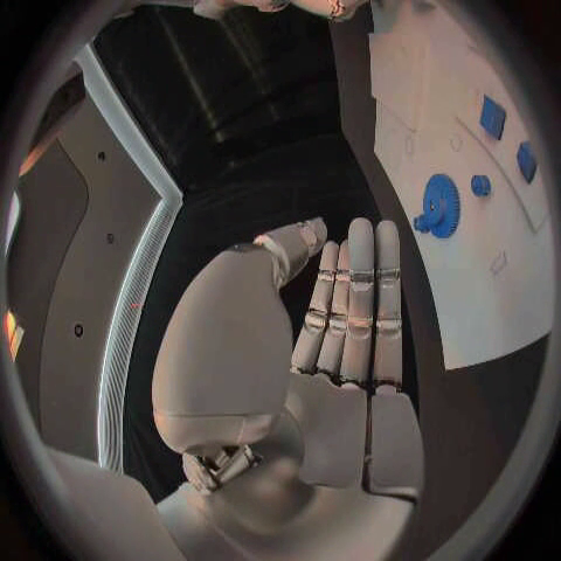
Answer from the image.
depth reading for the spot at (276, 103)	29 inches
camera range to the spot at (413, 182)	7 inches
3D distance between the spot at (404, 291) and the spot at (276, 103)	41 inches
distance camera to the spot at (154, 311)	39 inches
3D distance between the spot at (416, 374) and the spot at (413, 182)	10 inches
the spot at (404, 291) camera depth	11 inches
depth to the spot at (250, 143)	38 inches
